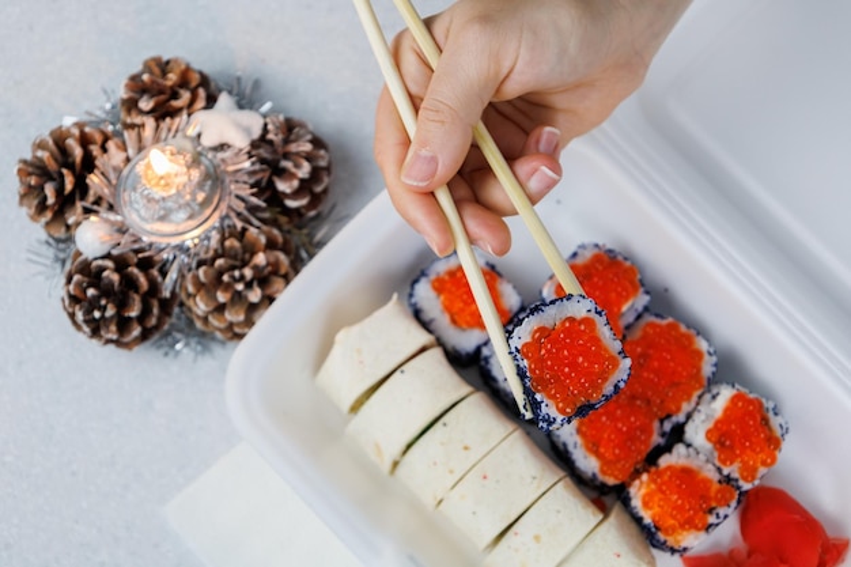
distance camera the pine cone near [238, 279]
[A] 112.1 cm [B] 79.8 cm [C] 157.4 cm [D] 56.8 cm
D
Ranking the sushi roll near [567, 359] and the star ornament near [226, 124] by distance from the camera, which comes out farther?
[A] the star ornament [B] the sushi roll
A
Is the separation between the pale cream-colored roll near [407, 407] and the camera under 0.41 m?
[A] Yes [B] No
B
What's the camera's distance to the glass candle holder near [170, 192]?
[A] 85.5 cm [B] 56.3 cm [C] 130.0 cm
B
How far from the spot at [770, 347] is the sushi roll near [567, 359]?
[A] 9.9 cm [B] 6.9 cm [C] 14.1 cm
C
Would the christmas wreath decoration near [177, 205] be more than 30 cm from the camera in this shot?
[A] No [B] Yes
B
